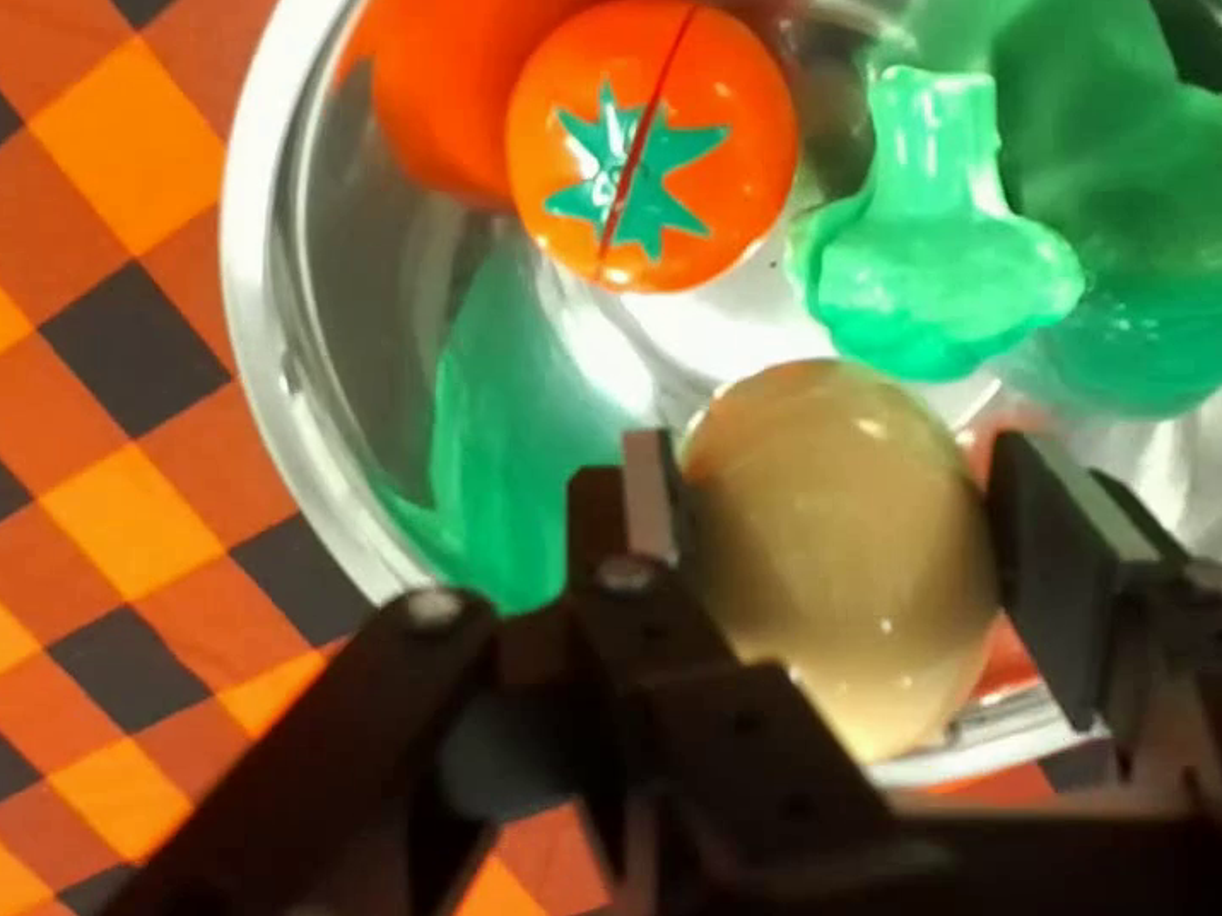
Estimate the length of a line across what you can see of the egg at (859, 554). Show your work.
True span ≈ 4.8 cm
Edge pixels: (701, 412), (982, 665)
Apparent span = √((982 - 701)² + (665 - 412)²) = 378 px
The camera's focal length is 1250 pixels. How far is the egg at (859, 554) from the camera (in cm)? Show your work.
Depth = focal length · true span / apparent span = 1250 · 4.8 / 378 = 15.9 cm
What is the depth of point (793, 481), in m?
0.155
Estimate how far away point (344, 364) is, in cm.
24.7
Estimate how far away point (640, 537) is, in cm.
13.8
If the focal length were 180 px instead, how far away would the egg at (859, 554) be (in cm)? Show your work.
Depth = focal length · true span / apparent span = 180 · 4.8 / 378 = 2.3 cm
